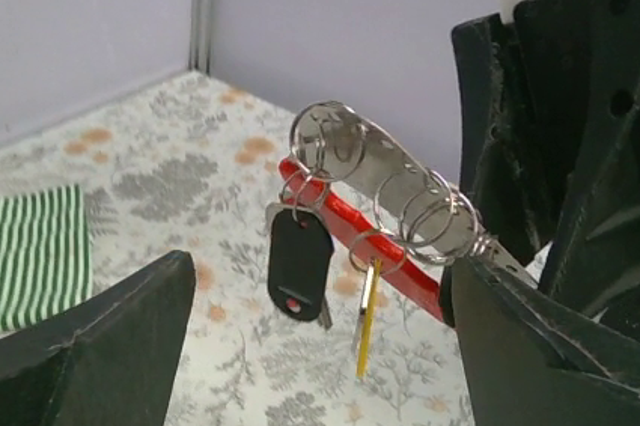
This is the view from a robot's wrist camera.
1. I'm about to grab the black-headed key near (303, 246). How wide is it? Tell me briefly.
Looks like 2.1 cm.
